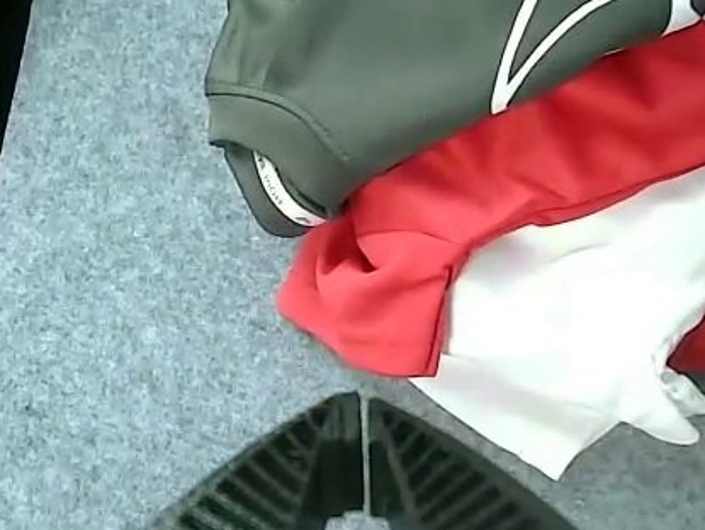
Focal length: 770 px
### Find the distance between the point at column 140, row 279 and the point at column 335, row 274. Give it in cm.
12.7

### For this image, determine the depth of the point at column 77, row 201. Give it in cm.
38.0

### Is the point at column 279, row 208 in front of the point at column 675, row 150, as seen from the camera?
No.

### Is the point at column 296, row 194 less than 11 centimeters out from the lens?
No.

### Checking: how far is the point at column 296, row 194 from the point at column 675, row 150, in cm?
12.2

